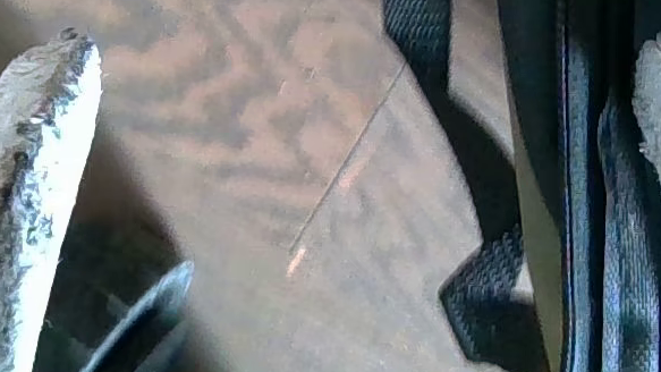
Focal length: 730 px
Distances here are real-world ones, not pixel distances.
| point (172, 55) → point (348, 290) length | 14.3 centimeters. |
| point (128, 155) camera distance | 38.5 centimeters. |
| camera-to-point (344, 307) distance | 37.6 centimeters. |
| point (172, 55) depth from viewpoint | 33.7 centimeters. |
| point (348, 290) camera distance | 36.9 centimeters. |
| est. distance point (344, 307) to point (282, 295) | 3.5 centimeters. |
| point (242, 178) z-depth | 36.0 centimeters. |
